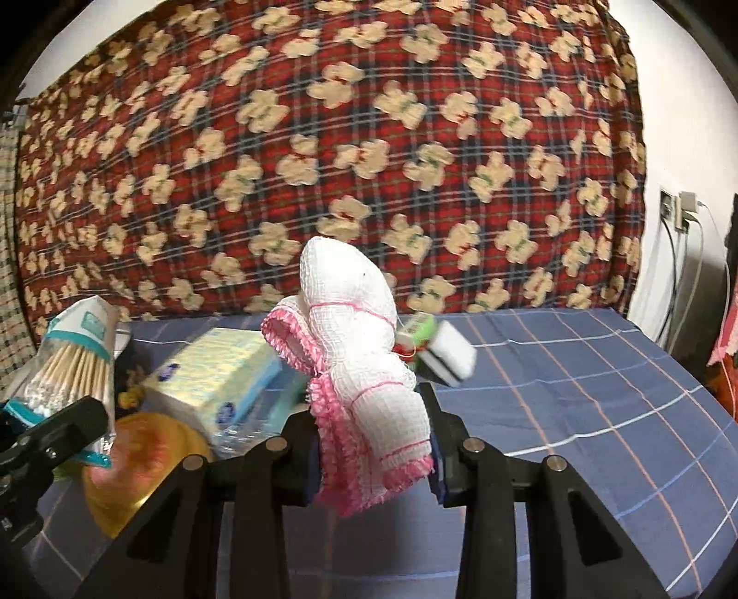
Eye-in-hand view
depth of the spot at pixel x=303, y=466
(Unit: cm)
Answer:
approx. 7.2 centimeters
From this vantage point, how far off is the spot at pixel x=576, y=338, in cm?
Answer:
approx. 36.2 centimeters
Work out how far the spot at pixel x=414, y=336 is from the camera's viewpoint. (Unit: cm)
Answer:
approx. 29.5 centimeters
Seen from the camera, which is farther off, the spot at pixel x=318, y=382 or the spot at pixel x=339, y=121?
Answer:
the spot at pixel x=339, y=121
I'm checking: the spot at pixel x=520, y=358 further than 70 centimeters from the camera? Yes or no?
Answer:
no
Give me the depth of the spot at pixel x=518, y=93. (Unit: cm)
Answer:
approx. 30.7 centimeters
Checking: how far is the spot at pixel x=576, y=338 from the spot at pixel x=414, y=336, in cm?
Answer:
approx. 28.6 centimeters
